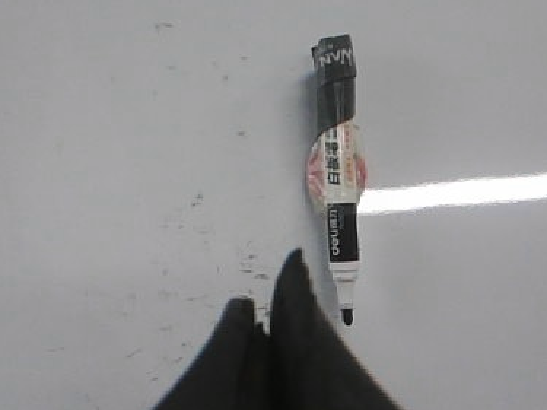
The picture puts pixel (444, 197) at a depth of 0.355 m.
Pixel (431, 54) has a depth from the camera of 0.358 m.
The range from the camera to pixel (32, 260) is 0.362 m.
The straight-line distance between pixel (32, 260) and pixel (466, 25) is 0.248 m.
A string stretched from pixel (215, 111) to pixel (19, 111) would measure 0.100 m.
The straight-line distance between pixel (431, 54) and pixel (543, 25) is 0.057 m.
